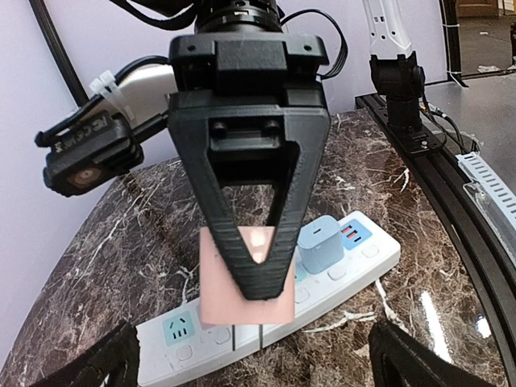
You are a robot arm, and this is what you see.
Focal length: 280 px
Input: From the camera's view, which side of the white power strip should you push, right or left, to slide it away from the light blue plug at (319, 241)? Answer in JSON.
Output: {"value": "right"}
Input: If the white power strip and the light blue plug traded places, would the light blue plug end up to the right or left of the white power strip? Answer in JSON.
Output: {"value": "left"}
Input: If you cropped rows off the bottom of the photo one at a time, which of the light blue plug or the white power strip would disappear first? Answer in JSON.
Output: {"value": "the white power strip"}
